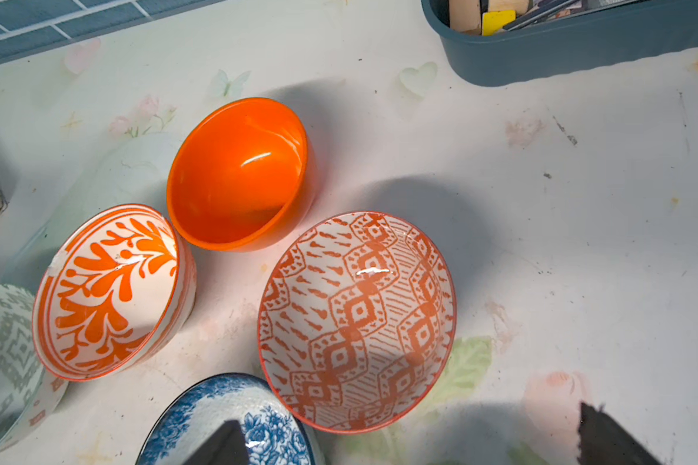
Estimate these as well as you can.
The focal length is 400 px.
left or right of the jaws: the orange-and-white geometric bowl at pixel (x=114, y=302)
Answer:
Left.
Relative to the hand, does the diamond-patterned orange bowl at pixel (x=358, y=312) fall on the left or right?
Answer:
Left.
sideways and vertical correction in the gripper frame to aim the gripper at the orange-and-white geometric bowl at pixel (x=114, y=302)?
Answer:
Left: 225 mm; down: 111 mm.
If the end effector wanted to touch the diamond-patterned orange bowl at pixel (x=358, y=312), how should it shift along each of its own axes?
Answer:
Left: 33 mm; down: 97 mm; forward: 153 mm.
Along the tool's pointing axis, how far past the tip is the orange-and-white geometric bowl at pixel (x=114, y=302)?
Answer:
178 mm.
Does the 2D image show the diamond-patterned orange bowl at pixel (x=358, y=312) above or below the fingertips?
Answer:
Above.
